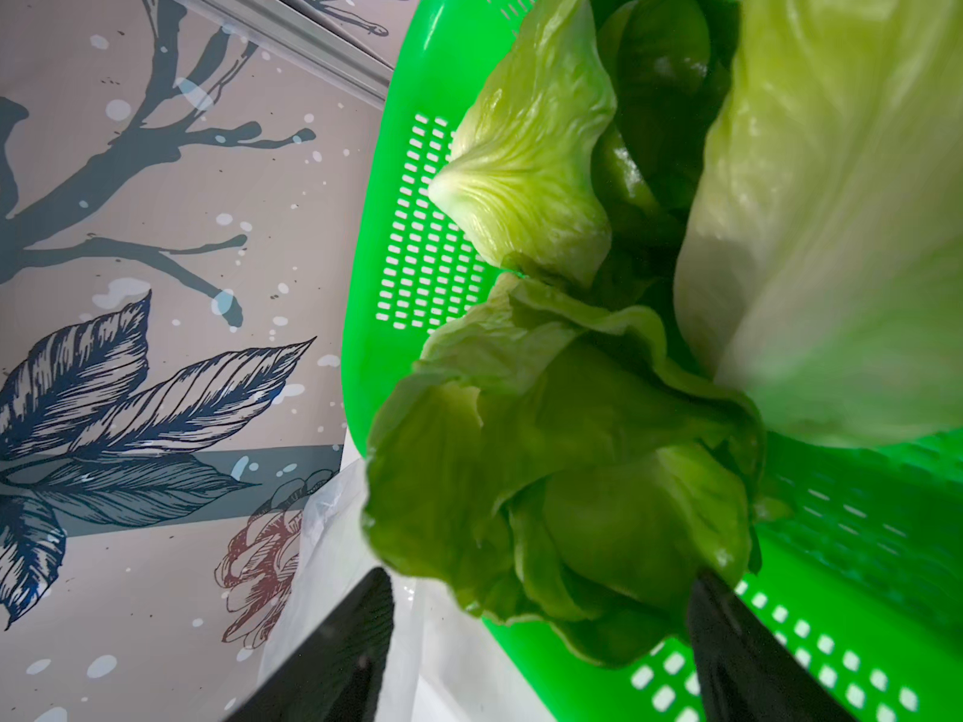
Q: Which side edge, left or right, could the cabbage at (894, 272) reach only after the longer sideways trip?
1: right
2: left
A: 2
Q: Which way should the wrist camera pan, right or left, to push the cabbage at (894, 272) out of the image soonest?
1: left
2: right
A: 1
